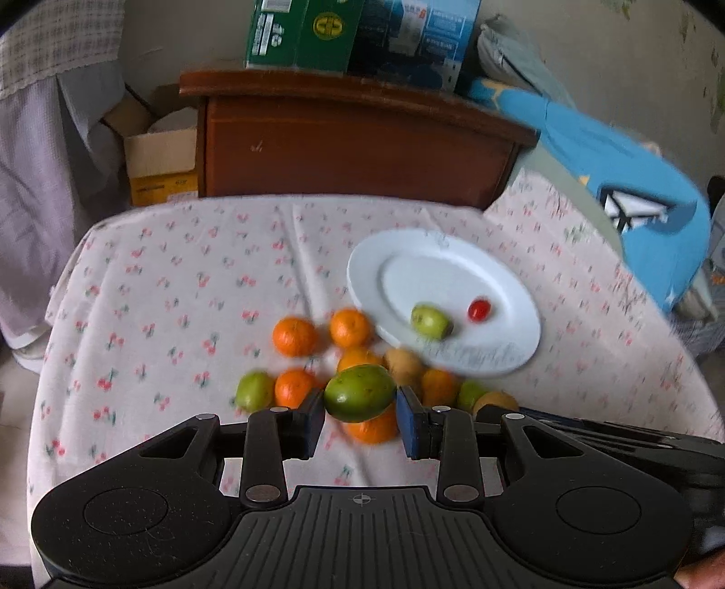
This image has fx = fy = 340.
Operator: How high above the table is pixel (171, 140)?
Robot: around 1.8 inches
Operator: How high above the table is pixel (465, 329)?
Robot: around 0.0 inches
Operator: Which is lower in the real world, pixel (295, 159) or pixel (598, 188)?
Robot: pixel (295, 159)
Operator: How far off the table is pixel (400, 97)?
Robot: around 6.0 inches
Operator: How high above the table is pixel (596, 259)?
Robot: around 2.6 inches
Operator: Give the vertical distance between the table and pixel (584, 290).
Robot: around 1.0 inches
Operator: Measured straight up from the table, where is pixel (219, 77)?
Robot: around 6.2 inches
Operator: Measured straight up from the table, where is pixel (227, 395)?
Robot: around 0.0 inches
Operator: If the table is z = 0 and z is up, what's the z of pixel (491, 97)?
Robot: around 7.1 inches
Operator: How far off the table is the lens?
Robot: around 7.9 inches
